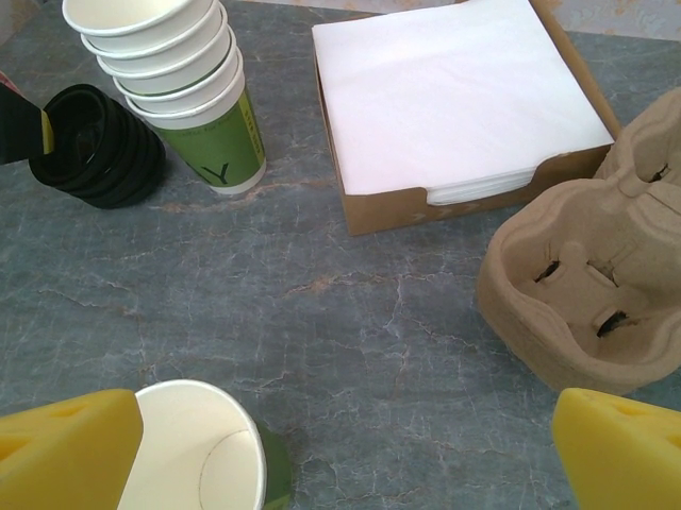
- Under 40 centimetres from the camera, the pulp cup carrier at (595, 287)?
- yes
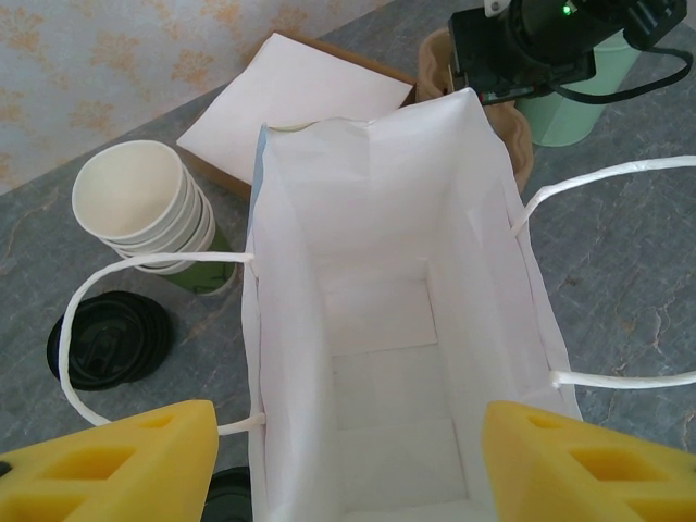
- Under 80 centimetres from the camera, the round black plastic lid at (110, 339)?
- yes
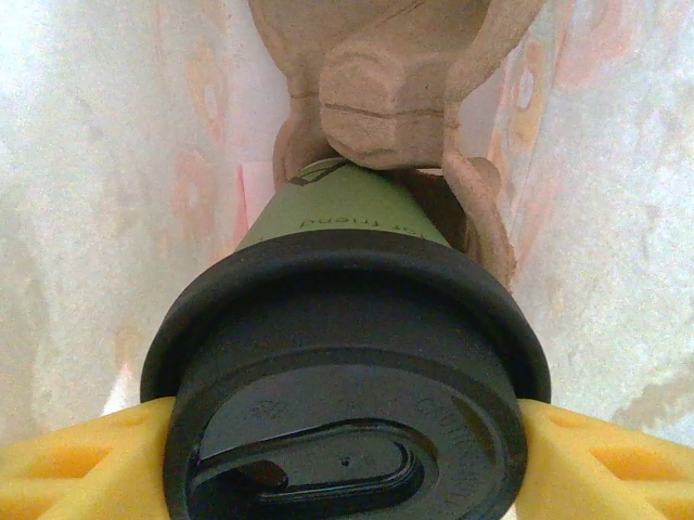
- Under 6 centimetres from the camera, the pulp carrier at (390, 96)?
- no
